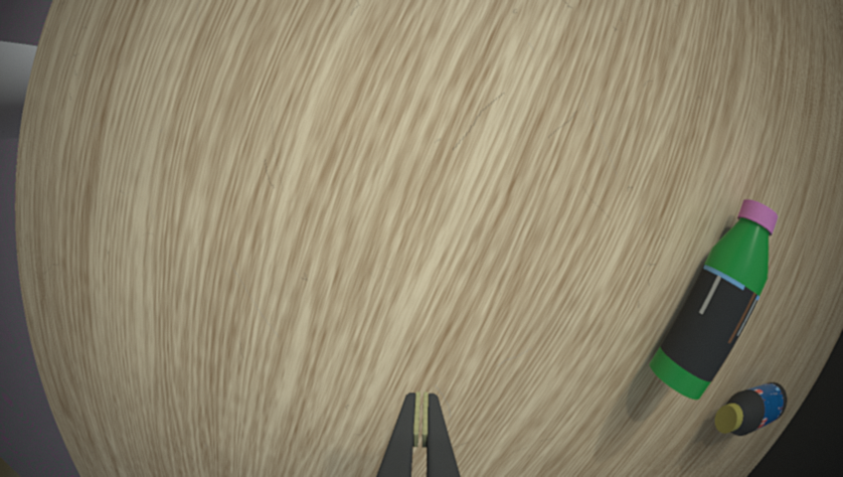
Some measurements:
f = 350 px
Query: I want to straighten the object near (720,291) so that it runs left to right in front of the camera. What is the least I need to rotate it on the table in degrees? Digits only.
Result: 68
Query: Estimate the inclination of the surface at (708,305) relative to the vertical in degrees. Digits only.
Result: 13
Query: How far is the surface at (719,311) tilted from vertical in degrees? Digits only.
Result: 34
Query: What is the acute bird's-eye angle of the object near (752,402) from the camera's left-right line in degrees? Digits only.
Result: 10
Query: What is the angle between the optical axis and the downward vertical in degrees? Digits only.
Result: 17
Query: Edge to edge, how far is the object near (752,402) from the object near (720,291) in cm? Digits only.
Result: 12.1
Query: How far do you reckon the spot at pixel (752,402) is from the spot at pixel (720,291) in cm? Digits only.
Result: 20.9
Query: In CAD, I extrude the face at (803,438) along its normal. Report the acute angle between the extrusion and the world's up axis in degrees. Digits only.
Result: 90
